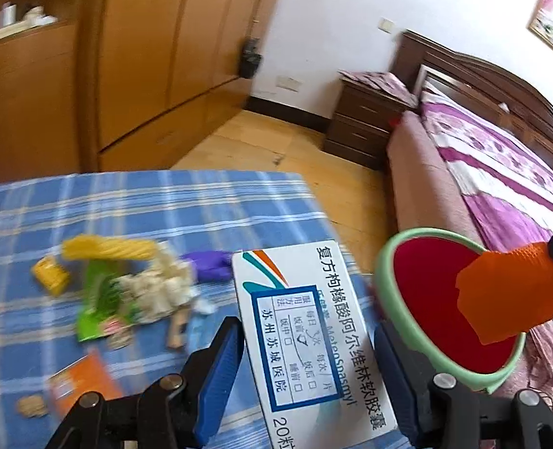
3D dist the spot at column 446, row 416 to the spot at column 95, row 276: 26.9 centimeters
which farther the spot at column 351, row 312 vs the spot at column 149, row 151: The spot at column 149, row 151
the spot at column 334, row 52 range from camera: 184.1 centimeters
